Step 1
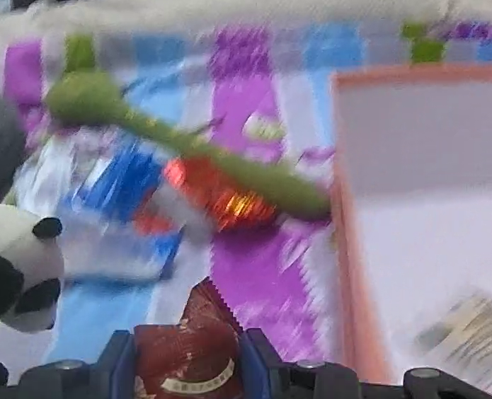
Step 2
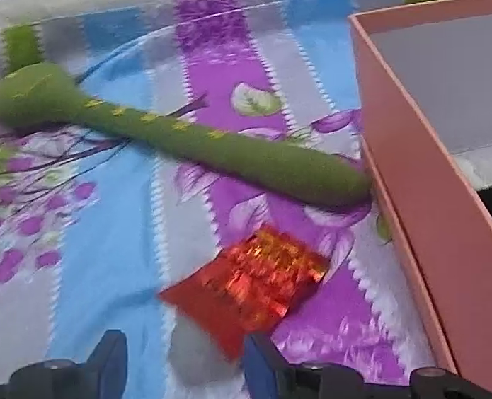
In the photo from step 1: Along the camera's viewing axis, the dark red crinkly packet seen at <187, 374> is 12.7 centimetres out.
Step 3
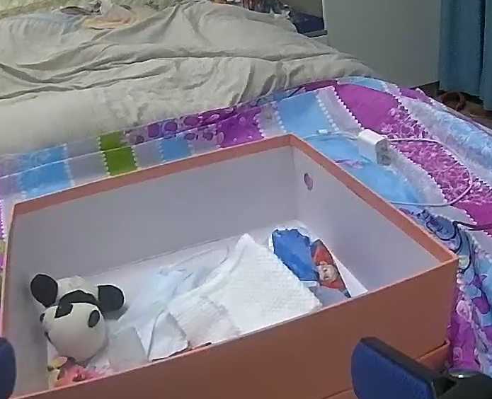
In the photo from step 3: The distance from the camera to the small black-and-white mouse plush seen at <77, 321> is 45.8 centimetres.
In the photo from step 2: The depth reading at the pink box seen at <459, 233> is 17.8 centimetres.
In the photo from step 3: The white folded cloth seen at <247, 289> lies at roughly 47.4 centimetres from the camera.
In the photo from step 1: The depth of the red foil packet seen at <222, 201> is 45.1 centimetres.
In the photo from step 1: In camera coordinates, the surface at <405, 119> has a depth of 42.0 centimetres.
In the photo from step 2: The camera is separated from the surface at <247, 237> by 34.4 centimetres.
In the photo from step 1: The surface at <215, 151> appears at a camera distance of 51.0 centimetres.
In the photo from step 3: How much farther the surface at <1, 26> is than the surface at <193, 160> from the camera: 61.6 centimetres.
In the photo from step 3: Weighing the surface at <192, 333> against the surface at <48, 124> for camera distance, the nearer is the surface at <192, 333>.
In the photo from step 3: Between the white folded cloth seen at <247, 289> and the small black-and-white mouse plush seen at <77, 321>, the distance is 16.0 centimetres.
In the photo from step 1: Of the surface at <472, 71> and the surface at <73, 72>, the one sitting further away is the surface at <73, 72>.
